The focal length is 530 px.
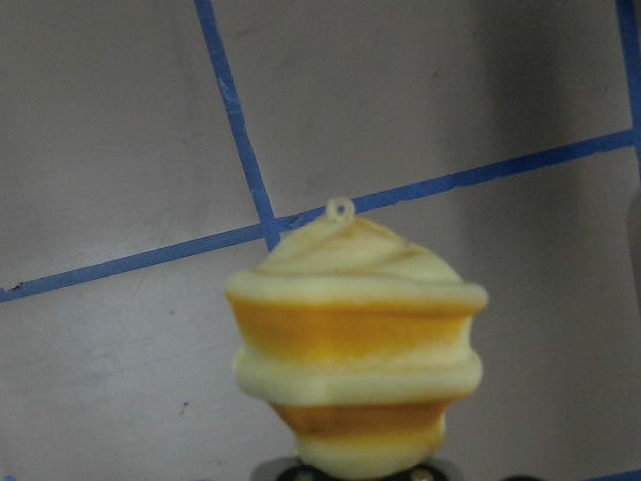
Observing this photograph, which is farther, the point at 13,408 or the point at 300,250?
the point at 13,408

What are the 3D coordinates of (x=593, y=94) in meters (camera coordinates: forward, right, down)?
(0.326, 0.164, -0.088)

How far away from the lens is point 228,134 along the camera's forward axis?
0.336 metres

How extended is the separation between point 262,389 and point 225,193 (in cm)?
23.8

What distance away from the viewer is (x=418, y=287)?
0.387 feet

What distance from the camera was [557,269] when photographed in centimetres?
35.1

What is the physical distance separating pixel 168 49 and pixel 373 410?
0.280m

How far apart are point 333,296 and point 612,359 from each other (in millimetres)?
325

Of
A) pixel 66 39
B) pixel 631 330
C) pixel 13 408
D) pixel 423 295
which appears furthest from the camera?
pixel 13 408

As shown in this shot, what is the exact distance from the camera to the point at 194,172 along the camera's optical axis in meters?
0.342

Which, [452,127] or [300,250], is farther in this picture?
[452,127]

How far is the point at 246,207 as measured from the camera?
0.346 m

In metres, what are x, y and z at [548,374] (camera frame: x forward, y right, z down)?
(0.368, 0.156, 0.092)

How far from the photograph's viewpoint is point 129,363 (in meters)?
0.373

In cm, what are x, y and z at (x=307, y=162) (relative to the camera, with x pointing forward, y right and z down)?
(33.9, -0.8, -5.0)

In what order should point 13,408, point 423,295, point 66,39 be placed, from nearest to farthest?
point 423,295 < point 66,39 < point 13,408

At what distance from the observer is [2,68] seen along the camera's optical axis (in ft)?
1.081

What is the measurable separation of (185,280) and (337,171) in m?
0.125

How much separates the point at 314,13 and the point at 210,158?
0.356 feet

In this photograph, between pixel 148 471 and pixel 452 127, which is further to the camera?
pixel 148 471

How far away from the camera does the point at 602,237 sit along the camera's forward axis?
34.5 cm

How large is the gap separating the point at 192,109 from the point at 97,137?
6.5 centimetres

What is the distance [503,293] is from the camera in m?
0.355
